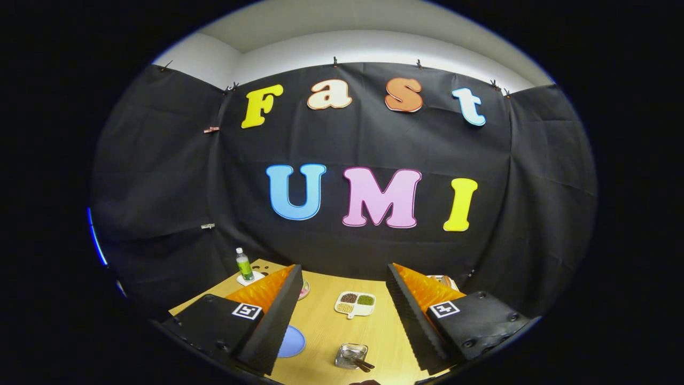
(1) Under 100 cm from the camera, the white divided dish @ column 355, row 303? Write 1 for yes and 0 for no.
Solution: 1
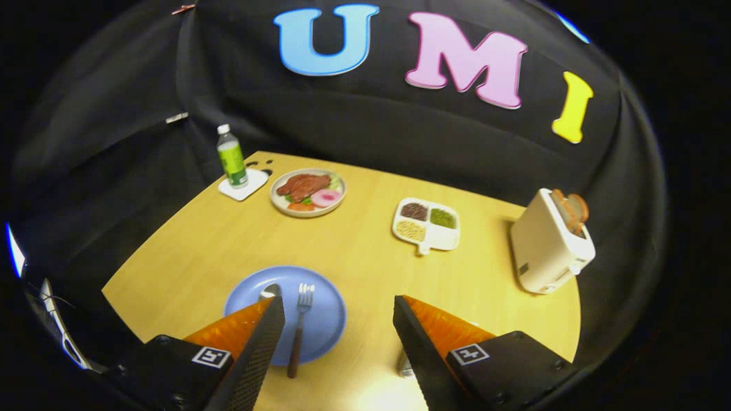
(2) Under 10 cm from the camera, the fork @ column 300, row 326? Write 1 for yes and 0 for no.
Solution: 0
